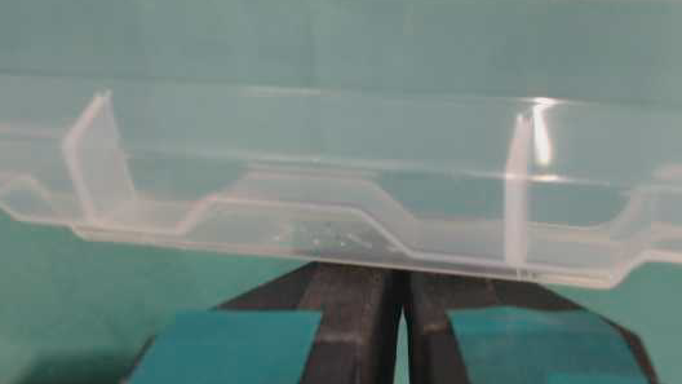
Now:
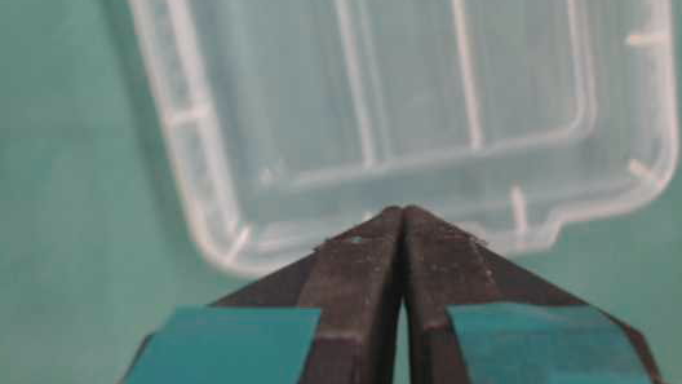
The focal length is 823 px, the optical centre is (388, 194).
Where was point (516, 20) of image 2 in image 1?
out of view
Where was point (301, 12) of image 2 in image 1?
out of view
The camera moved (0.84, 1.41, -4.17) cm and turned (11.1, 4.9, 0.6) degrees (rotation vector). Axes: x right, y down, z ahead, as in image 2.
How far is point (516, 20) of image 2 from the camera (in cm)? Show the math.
Same point in image 1: out of view, so can't triangulate
Depth ≈ 32.2 cm
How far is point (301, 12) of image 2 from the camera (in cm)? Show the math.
Same point in image 1: out of view, so can't triangulate
Depth ≈ 31.2 cm
